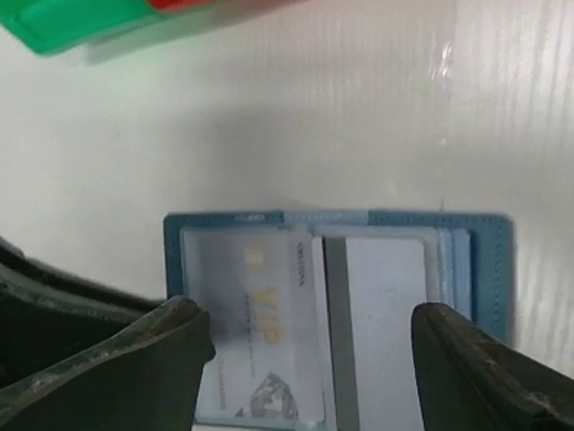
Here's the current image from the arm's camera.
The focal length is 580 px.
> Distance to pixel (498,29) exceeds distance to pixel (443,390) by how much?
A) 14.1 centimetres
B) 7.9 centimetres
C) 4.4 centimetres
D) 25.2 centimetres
B
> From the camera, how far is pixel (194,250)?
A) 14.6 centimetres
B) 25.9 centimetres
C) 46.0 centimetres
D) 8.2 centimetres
B
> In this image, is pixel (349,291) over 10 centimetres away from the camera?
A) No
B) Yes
B
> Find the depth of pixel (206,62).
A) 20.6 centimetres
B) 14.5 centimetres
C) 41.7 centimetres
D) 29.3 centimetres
D
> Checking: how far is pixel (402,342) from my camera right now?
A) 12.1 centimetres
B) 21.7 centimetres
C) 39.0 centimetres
B
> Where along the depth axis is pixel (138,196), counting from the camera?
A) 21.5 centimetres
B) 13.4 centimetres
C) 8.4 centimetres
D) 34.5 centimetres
D
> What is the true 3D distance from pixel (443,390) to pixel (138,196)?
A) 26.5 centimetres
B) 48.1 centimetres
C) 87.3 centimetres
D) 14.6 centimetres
A
